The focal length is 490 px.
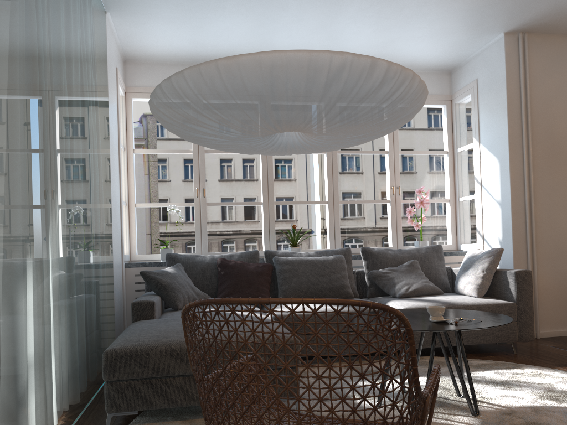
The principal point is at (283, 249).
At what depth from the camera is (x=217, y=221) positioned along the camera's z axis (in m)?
60.4

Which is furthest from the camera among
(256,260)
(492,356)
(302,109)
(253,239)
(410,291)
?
(253,239)

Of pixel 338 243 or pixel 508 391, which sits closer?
pixel 508 391

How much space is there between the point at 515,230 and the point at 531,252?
0.25 m

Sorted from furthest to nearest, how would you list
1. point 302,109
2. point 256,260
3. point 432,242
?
point 432,242, point 256,260, point 302,109

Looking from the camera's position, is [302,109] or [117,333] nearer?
[302,109]

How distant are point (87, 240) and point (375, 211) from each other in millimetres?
52599

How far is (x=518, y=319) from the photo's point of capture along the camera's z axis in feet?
12.5

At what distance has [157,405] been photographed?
7.77 feet

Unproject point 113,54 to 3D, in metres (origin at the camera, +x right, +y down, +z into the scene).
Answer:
(-1.44, -1.65, 4.15)

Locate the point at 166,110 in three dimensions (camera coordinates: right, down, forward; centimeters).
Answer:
(-57, -67, 238)

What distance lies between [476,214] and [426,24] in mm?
1904

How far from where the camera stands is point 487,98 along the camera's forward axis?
15.6ft

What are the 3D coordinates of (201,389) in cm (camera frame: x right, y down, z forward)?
(-24, 41, 143)

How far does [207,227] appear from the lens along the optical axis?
60.5m

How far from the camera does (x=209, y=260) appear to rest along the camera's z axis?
4270 millimetres

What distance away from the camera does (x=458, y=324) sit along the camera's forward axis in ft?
7.60

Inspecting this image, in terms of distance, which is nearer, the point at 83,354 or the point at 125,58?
the point at 83,354

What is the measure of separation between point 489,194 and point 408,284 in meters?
1.39

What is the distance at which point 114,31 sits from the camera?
4.16 metres

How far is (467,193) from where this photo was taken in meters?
29.7

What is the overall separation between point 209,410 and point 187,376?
1048 millimetres

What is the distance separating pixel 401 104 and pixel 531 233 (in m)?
2.79
